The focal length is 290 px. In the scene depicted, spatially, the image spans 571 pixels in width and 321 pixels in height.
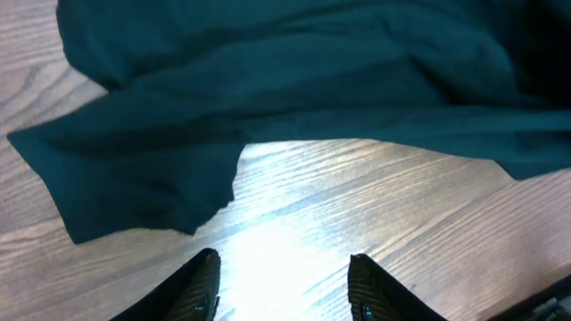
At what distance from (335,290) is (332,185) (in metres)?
0.13

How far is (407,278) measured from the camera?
0.38 m

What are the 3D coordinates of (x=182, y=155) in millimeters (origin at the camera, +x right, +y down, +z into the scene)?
(-96, -5, 267)

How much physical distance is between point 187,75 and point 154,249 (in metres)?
0.17

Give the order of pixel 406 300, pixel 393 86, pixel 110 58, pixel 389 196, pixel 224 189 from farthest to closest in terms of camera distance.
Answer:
pixel 389 196 > pixel 393 86 > pixel 224 189 > pixel 110 58 > pixel 406 300

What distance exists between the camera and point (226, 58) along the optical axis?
262 millimetres

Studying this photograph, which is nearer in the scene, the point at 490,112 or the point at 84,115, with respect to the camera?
the point at 84,115

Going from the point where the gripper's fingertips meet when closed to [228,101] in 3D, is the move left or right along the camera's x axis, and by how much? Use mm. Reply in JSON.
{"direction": "left", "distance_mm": 53}

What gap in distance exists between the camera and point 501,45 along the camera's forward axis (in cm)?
32.8

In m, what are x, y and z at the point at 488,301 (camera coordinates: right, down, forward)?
(0.302, 0.211, 0.429)

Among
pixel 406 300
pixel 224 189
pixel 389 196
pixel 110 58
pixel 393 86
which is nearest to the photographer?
pixel 406 300

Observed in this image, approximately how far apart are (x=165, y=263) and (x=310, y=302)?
0.17m

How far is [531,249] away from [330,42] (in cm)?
43.6

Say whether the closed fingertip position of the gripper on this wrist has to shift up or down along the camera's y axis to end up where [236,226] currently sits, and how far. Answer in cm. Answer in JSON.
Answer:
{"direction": "down", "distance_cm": 3.4}

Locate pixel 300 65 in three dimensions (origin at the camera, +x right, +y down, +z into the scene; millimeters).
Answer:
(13, -94, 287)

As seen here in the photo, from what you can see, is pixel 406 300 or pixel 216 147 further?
pixel 216 147

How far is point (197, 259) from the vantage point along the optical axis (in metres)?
0.08

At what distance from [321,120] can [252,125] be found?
0.07m

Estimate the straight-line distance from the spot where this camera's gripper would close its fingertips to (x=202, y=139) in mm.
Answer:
199

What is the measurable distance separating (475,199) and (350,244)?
0.19 m

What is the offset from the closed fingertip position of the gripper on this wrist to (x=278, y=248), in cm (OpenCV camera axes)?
(-0.8, 6.3, 22.5)

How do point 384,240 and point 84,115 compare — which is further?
point 384,240

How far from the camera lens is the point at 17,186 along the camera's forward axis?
0.24 metres

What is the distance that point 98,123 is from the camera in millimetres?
246

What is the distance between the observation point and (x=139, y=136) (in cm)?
25.8

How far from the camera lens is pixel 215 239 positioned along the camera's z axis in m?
0.30

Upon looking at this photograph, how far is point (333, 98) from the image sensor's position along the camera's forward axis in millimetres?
302
